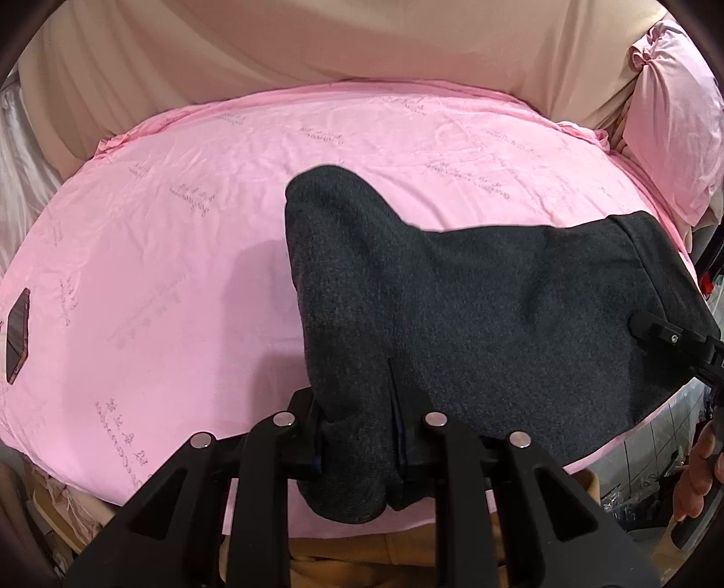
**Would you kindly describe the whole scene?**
A dark grey piece of clothing is being held by black grippers above a surface covered with a pink sheet that has faint printed writing. A phone lies near the left edge, and beige fabric hangs behind. A pink cushion or bundle is at the upper right, and part of a hand is visible at the lower right.

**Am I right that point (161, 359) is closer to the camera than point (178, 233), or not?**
Yes.

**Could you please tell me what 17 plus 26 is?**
It is 43.

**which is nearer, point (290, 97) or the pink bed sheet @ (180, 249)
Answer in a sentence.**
Of the two, point (290, 97) and the pink bed sheet @ (180, 249), the one nearest the camera is the pink bed sheet @ (180, 249).

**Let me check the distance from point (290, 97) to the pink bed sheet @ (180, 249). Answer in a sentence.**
The actual distance between point (290, 97) and the pink bed sheet @ (180, 249) is close to 43.5cm.

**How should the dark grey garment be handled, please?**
Grip the fabric gently by its edges and lift it slowly so it doesn't bunch up or snag.

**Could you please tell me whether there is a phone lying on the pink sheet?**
Yes, there is.

